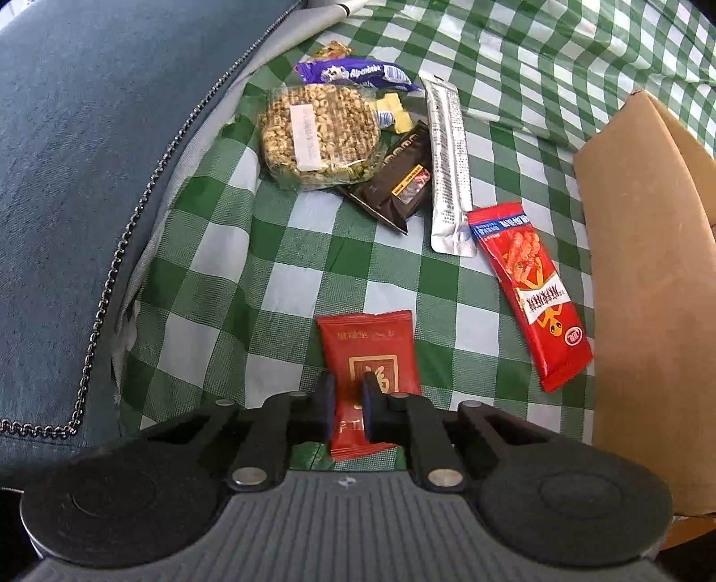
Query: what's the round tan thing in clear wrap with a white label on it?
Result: It looks like a round cake of puffed grains or nuts in clear plastic wrap.
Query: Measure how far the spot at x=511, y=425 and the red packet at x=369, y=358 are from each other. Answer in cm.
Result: Just about 7.9 cm.
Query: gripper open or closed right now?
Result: Partly open, narrow gap between fingers
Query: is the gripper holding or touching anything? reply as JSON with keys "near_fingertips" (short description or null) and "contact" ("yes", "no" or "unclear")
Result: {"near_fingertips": "red packet with gold print", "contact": "unclear"}
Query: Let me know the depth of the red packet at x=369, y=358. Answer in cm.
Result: Around 14.9 cm.
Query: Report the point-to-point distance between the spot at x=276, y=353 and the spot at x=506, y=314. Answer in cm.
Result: Straight line: 15.4 cm.
